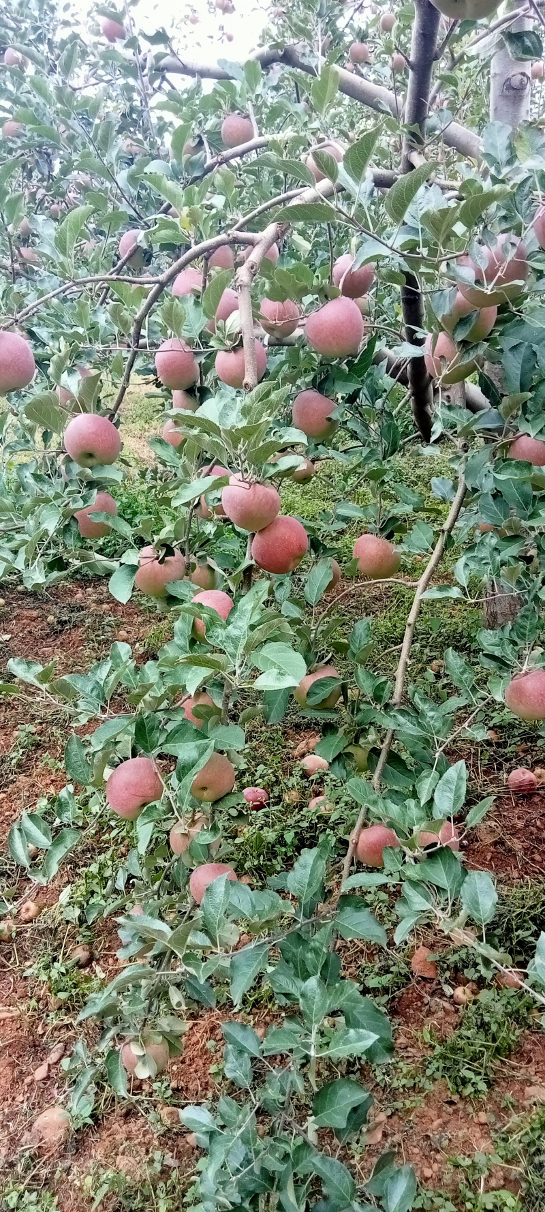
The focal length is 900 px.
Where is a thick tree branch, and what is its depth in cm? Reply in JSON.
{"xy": [405, 656], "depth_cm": 140.3}
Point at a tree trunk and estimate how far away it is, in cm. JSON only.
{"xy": [510, 84], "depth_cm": 182.5}
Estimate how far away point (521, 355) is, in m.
1.31
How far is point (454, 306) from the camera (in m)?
1.30
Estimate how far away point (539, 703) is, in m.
1.38
